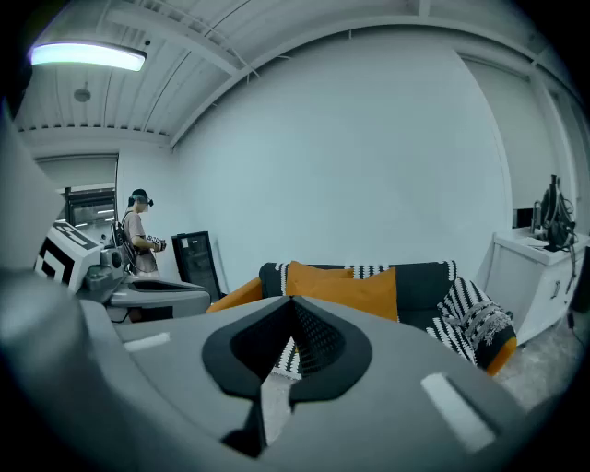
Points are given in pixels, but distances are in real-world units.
Euclidean distance point [368, 280] to point [203, 223] - 198 cm.
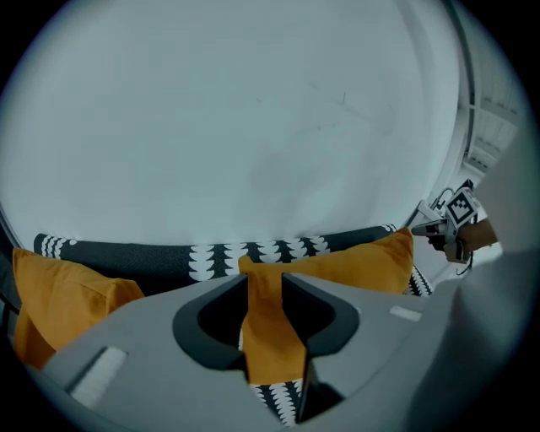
Euclidean distance point [299, 134] to point [386, 211] - 46 cm.
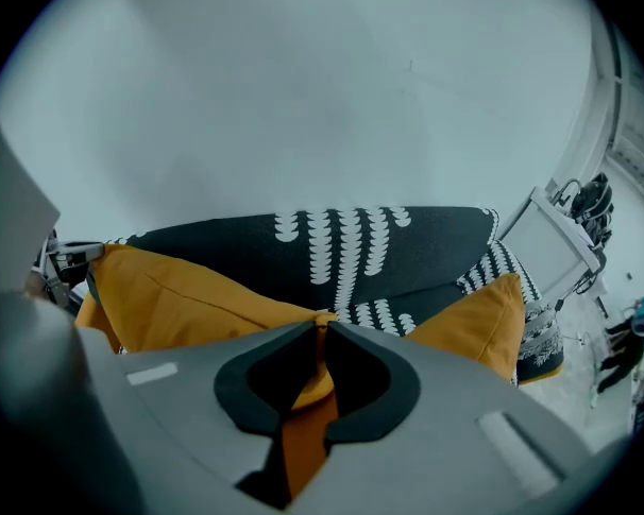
Euclidean distance point [405, 298] to point [238, 256] - 49 cm.
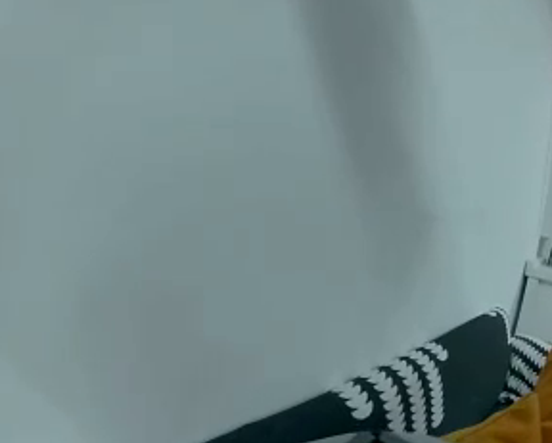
Euclidean distance point [409, 367] to point [142, 394] - 41 cm.
